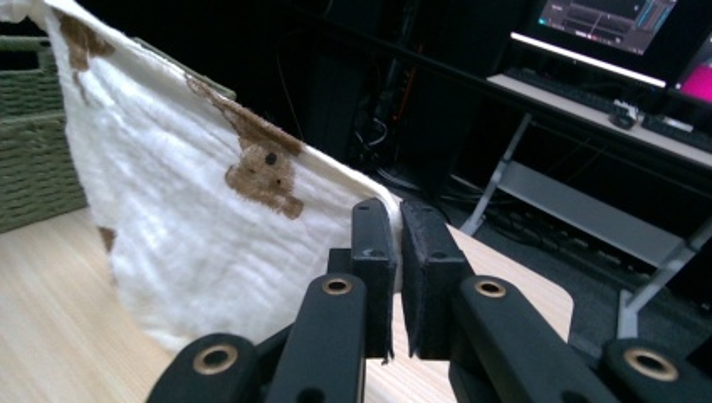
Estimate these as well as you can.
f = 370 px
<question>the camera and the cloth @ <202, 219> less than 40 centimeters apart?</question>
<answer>yes</answer>
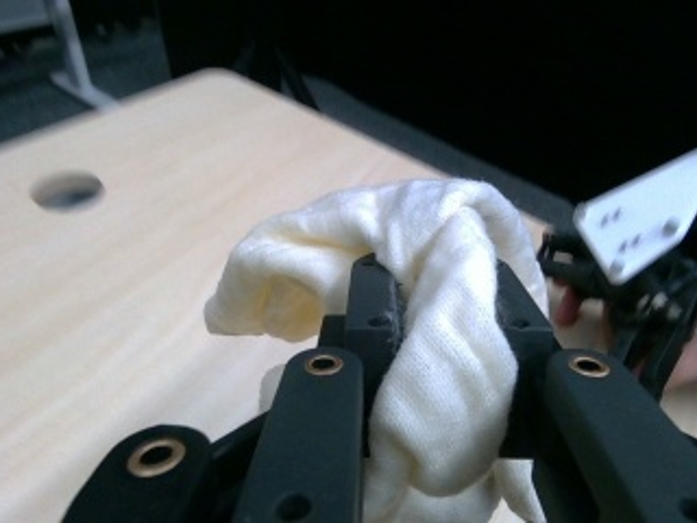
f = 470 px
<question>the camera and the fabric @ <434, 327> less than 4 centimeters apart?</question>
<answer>no</answer>
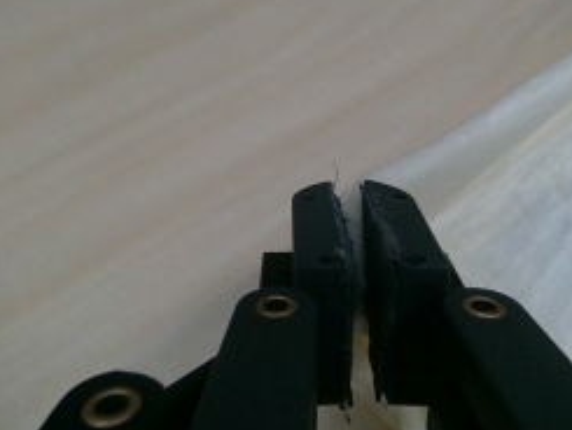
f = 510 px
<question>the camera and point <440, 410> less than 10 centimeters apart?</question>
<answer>yes</answer>
